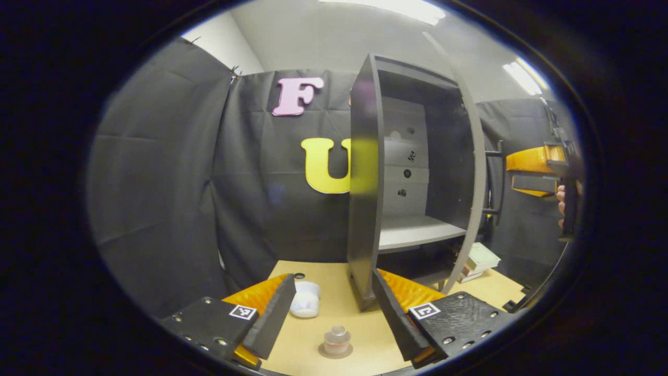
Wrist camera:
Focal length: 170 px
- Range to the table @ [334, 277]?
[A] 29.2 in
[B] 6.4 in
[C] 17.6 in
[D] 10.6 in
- A
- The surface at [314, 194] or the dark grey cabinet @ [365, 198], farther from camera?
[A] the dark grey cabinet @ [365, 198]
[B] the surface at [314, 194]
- B
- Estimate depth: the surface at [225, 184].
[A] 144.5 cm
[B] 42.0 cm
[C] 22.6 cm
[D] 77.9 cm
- D
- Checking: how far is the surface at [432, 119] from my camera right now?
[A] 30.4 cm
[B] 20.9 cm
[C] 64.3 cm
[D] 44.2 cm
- C
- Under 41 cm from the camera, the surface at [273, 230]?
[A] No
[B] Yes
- A
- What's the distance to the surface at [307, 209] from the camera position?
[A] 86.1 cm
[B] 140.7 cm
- A
